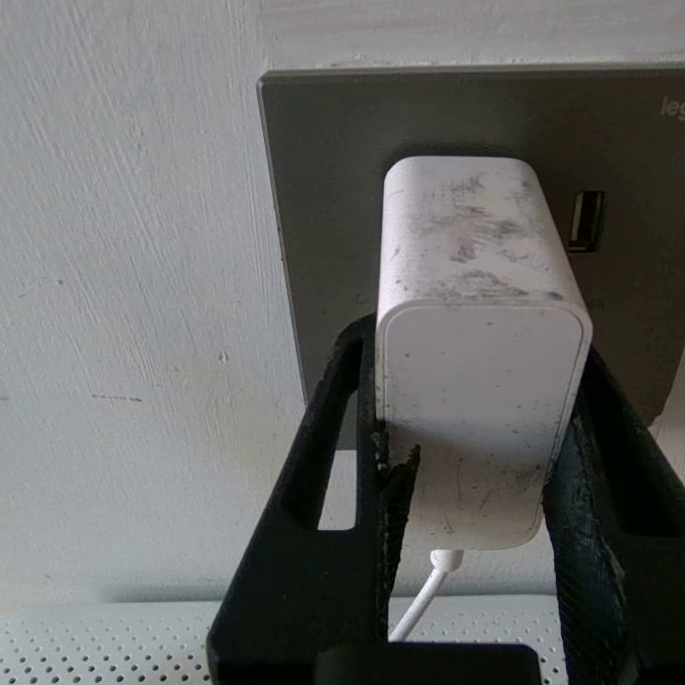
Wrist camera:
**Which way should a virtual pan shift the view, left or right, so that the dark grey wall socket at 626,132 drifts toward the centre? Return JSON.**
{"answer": "right"}

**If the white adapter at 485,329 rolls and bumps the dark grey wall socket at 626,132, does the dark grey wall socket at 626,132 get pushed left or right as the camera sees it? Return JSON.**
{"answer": "right"}

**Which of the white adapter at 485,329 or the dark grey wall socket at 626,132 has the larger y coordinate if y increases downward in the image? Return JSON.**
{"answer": "the white adapter"}

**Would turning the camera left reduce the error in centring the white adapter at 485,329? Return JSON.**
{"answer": "no"}

